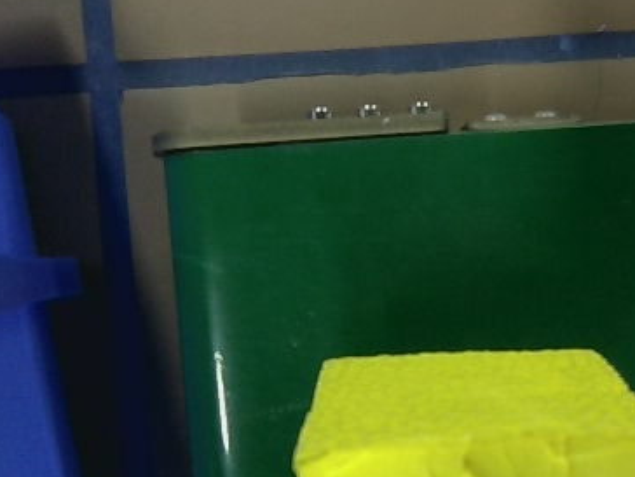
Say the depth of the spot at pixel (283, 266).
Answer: ~8.8 inches
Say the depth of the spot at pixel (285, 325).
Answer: ~8.8 inches
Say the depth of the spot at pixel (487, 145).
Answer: ~8.7 inches
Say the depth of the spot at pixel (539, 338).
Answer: ~8.7 inches
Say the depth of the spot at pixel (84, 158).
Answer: ~11.8 inches
